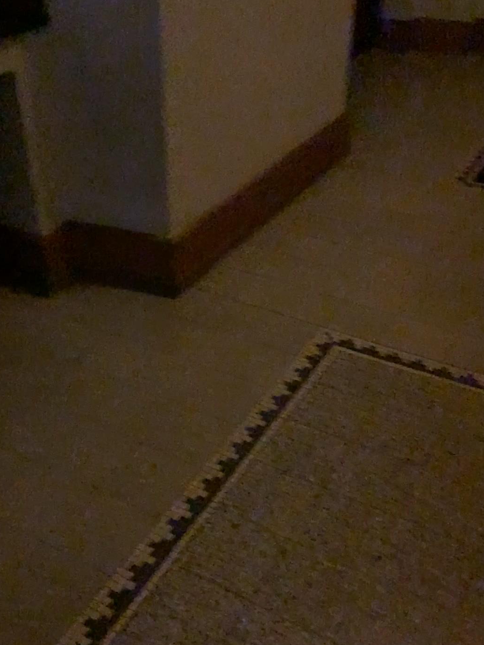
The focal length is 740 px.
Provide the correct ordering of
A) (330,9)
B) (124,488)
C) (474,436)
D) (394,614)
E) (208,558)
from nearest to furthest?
(394,614), (208,558), (124,488), (474,436), (330,9)

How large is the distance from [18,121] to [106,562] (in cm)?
146

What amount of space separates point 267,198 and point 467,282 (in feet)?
3.04

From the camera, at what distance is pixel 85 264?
2745mm

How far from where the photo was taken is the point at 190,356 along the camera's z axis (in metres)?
2.39

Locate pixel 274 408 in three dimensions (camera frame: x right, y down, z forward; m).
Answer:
(0.10, 0.25, 2.18)

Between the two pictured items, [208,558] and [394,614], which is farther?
[208,558]

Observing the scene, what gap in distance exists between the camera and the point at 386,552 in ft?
5.73

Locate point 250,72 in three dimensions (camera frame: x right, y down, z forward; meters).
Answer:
(0.03, -0.94, 2.84)

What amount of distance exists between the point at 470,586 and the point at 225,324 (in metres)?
1.21

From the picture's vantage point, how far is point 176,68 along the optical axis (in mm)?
2398

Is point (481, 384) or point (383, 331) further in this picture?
point (383, 331)

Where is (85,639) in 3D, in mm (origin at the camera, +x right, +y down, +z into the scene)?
(-329, 667, 1520)

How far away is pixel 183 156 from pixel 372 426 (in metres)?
1.14

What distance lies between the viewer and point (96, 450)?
2006mm

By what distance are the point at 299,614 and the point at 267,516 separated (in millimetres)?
287

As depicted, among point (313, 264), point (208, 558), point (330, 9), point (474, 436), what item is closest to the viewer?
point (208, 558)

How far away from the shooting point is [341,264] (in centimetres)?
293

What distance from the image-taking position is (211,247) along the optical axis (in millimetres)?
2875

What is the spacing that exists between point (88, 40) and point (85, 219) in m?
0.62

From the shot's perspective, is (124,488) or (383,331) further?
(383,331)

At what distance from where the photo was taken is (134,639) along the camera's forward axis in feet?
5.01

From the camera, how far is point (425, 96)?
190 inches
